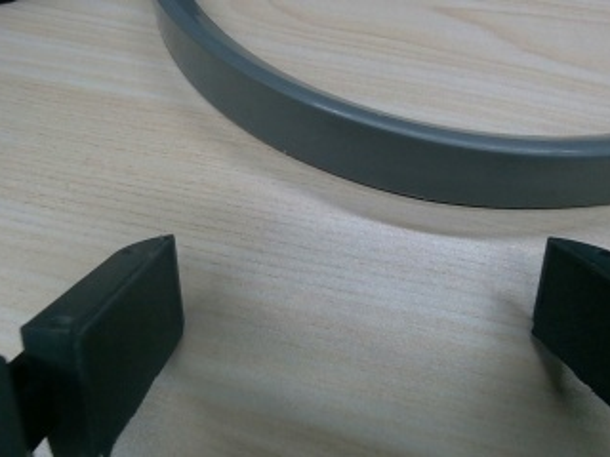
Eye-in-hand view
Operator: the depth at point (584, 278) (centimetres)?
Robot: It's 7.1 centimetres away.
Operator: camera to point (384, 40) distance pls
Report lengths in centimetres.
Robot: The depth is 14.8 centimetres.
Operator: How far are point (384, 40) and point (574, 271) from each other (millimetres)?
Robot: About 108 millimetres, straight-line.
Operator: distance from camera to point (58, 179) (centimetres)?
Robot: 12.3 centimetres or so.
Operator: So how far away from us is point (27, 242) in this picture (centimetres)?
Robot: I'd say 11.3 centimetres.
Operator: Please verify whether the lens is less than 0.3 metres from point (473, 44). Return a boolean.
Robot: true
